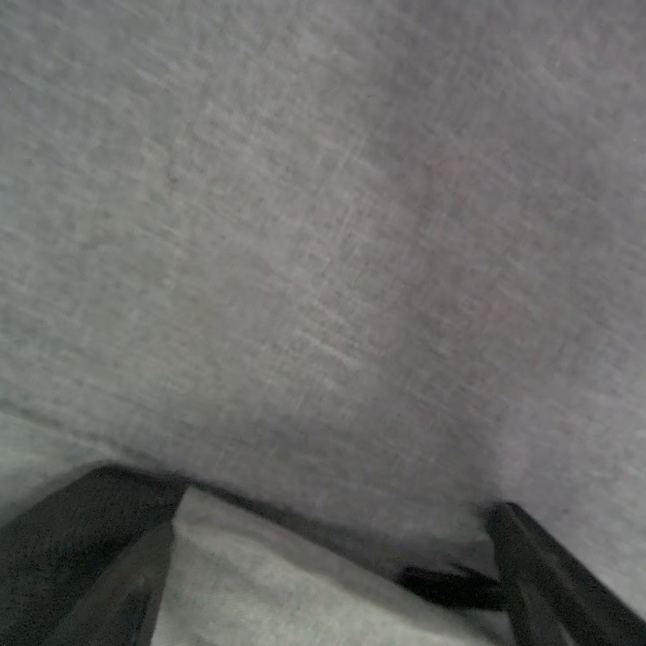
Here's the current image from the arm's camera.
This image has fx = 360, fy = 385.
range to the grey fabric located at (x=391, y=263) ... 3 in
L/R of the grey fabric located at (x=391, y=263) w.r.t. gripper ... Right
Vertical direction from the gripper axis to the grey fabric located at (x=391, y=263) in wrist view ... Up
